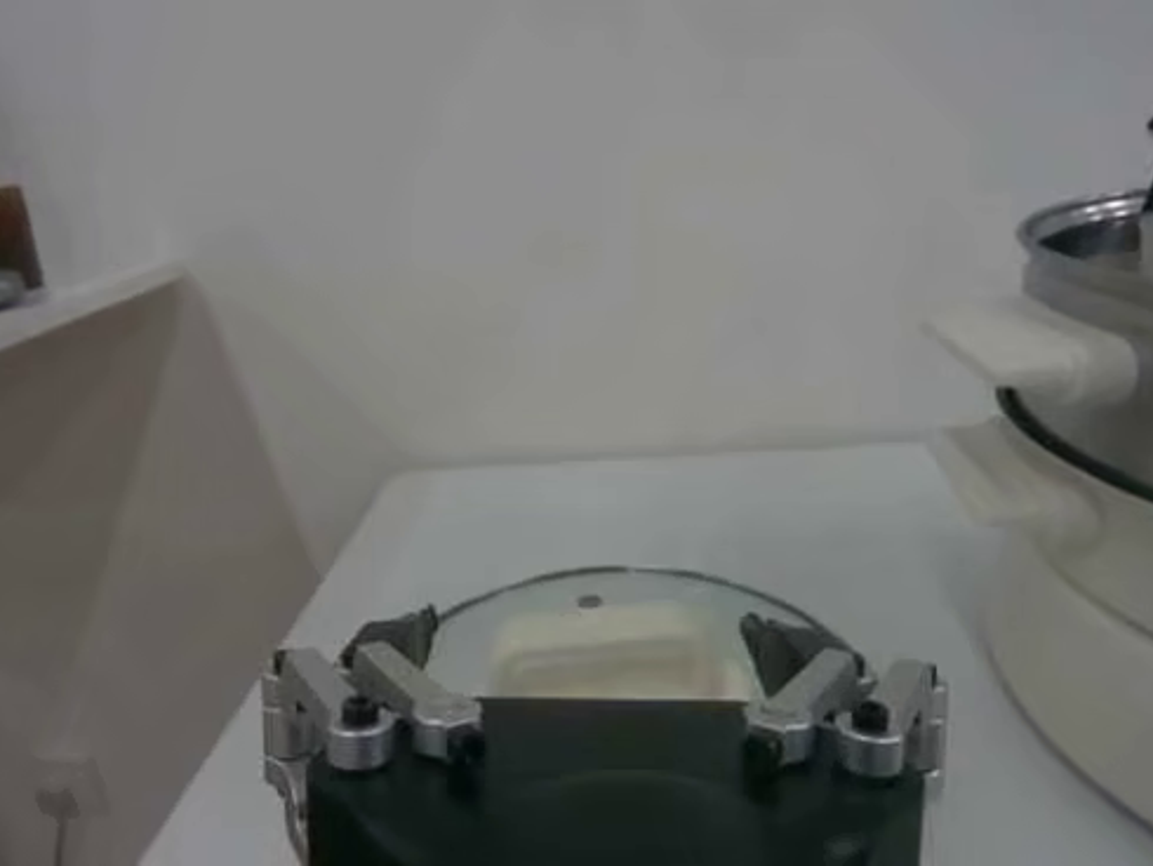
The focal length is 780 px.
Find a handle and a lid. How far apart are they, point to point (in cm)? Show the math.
Handle: pixel (1034, 349), depth ~ 27.5 cm
Lid: pixel (594, 631), depth ~ 36.1 cm
Difference across the image ~ 19.7 cm
Depth difference = 36.1 - 27.5 = 8.6 cm
Straight-line distance = sqrt(difference across the image**2 + depth difference**2) = sqrt(19.7**2 + 8.6**2) = 21.5 cm
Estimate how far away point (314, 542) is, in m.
0.75
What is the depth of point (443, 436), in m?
0.69
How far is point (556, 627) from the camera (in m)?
0.37
